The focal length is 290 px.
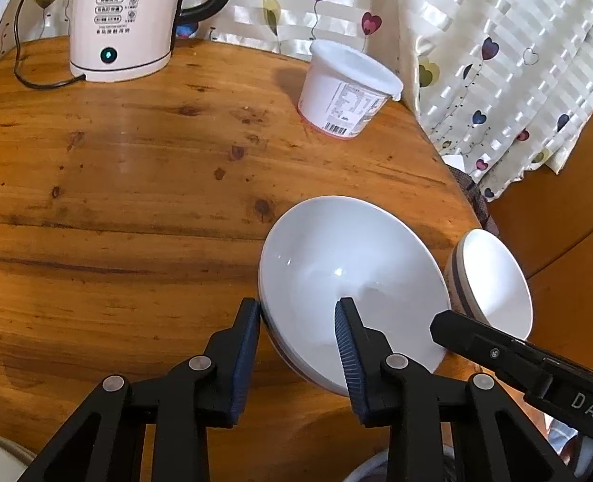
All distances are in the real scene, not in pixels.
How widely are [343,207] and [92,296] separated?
0.166m

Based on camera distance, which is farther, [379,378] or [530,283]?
[530,283]

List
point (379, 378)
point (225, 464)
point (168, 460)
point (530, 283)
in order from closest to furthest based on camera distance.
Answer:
point (168, 460)
point (379, 378)
point (225, 464)
point (530, 283)

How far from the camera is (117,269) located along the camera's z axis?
165mm

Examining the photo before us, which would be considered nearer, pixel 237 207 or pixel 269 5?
pixel 237 207

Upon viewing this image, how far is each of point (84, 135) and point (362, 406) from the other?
29.1 centimetres

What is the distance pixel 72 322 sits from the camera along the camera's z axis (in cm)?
13.5

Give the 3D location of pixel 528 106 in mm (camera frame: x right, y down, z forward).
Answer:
(652, -369, 559)

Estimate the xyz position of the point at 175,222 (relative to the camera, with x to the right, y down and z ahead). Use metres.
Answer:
(-0.088, -0.013, 0.199)

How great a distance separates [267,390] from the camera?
0.532 ft

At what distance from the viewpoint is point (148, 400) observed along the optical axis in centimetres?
6.4

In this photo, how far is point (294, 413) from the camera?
0.523 feet

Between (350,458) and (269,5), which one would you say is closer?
(350,458)

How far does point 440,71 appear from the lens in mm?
493

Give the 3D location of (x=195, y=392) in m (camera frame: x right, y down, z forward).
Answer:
(-0.027, 0.041, 0.068)

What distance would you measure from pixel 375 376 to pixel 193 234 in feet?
0.537

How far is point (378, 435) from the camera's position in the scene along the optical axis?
0.547 ft

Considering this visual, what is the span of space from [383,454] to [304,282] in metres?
0.111

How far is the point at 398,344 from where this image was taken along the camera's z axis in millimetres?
151

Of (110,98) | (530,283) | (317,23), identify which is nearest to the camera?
(110,98)

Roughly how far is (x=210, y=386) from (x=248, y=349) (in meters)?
0.023

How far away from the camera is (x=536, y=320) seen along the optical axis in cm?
71.6

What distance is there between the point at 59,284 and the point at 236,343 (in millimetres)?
143
